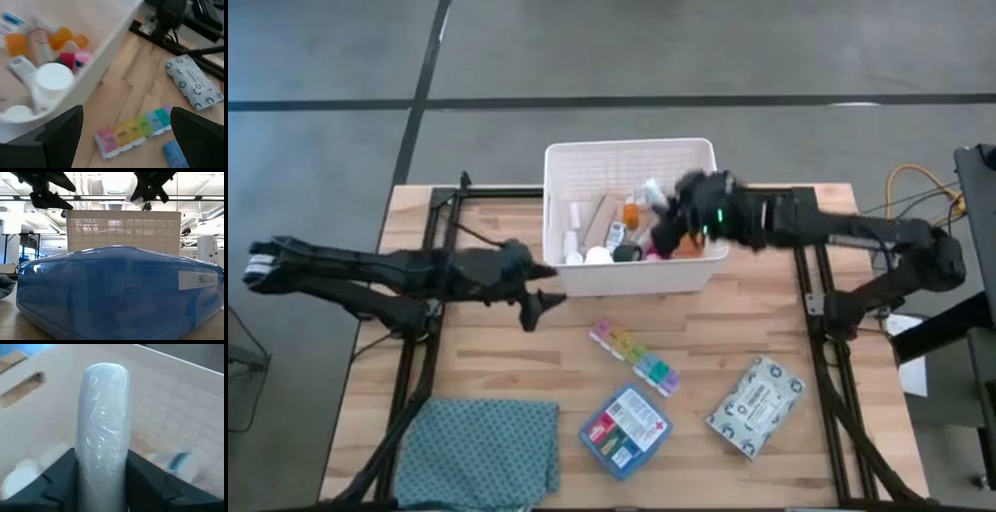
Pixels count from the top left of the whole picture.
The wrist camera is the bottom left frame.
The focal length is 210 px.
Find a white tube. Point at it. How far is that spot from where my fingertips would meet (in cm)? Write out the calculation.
Where the fingertips would meet: pixel (103, 459), depth: about 10.9 cm
White tube: pixel (101, 425), depth: about 8.9 cm
Forward = object depth - fingertip depth = 8.9 - 10.9 = -2.0 cm
Right of the fingertips: about -0.3 cm
Down from the fingertips: about -1.8 cm
Total distance = sqrt(forward^2 + right^2 + down^2) = sqrt((-2.0)^2 + (-0.3)^2 + (-1.8)^2) = 2.7 cm
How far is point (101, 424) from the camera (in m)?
0.089
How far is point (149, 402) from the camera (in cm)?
33.6
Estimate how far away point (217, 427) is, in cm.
27.8
